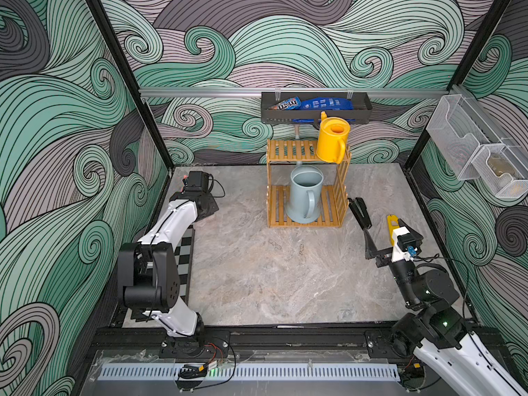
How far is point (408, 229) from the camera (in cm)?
65.1
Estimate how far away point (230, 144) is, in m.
1.222
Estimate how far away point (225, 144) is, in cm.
121.6
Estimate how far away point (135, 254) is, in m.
0.458
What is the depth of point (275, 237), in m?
0.986
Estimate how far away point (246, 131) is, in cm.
114.2
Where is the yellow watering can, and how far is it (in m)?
(330, 147), 0.792 m
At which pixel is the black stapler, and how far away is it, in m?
(358, 208), 1.054 m
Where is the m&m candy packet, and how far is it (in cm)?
(294, 104), 93.2 cm
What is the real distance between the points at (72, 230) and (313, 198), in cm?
69.9
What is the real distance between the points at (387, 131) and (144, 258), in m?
1.066
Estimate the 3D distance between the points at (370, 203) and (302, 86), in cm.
56.8
